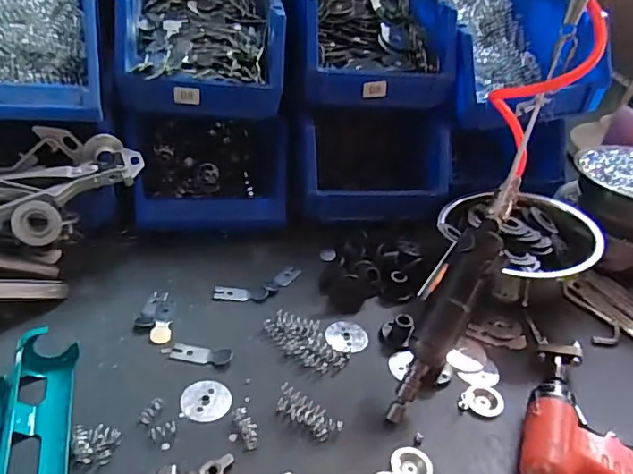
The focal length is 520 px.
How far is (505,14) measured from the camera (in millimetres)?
888

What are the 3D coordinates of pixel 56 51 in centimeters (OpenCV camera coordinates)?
(-30.1, -21.4, 60.3)

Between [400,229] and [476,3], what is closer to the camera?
[400,229]

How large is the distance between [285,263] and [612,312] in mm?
412

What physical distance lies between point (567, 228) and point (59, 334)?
0.61 m

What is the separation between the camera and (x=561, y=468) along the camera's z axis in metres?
0.43

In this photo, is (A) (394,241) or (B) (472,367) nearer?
(B) (472,367)

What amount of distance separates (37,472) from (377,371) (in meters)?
0.32

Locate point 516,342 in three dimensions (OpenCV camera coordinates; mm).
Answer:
(223, 119, 592)

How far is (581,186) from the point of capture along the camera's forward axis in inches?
29.11

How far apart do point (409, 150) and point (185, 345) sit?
555 millimetres

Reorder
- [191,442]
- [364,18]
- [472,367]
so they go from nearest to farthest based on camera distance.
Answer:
[191,442] → [472,367] → [364,18]

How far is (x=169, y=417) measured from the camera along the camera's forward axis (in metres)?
0.47

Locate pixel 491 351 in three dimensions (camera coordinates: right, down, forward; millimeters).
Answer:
(194, 127, 586)

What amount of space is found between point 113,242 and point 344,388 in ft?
1.16

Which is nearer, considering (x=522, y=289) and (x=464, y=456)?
(x=464, y=456)

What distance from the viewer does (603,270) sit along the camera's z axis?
74.5 centimetres

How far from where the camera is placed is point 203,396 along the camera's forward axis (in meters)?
0.49

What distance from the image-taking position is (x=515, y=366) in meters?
0.57

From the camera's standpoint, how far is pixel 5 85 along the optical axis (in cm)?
56.2

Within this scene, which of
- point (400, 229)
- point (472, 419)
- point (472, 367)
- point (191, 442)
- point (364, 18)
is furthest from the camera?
point (364, 18)

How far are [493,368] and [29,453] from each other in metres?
0.45

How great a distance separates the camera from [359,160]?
3.126ft
